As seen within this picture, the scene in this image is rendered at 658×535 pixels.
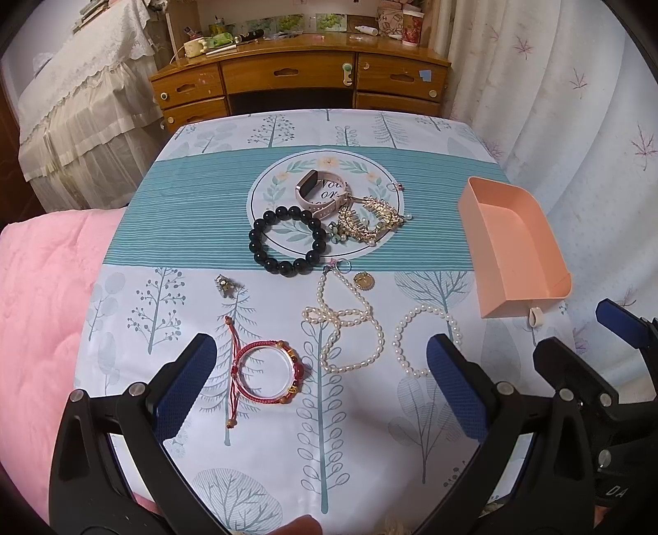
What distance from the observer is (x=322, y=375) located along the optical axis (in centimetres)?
21.1

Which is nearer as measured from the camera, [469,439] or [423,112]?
[469,439]

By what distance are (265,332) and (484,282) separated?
9.32 inches

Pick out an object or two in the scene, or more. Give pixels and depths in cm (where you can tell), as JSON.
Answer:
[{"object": "red cord bracelet", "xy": [267, 372]}, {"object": "pearl bracelet", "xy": [425, 339]}, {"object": "small charm", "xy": [225, 284], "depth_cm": 25.1}, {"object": "wooden desk", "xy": [296, 78], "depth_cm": 75.5}, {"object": "pearl necklace", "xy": [350, 324]}, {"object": "pink watch", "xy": [321, 191], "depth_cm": 33.0}]

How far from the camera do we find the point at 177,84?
2.355ft

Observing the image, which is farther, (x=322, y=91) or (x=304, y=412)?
(x=322, y=91)

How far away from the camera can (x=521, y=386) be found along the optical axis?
184mm

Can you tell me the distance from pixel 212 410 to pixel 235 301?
0.116m

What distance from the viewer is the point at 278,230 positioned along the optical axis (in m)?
0.296

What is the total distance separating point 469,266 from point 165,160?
53.9 centimetres

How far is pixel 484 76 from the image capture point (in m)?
0.483

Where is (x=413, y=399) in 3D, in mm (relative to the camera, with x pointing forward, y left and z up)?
(194, -83, -129)

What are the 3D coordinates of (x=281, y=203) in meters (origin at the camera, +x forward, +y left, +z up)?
(0.319, 0.053, 0.071)

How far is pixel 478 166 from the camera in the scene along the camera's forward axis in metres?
0.371

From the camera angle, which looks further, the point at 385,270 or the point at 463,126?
the point at 463,126

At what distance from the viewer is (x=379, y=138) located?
0.402 meters

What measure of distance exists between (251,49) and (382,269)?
95.4cm

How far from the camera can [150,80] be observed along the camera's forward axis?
67.4 cm
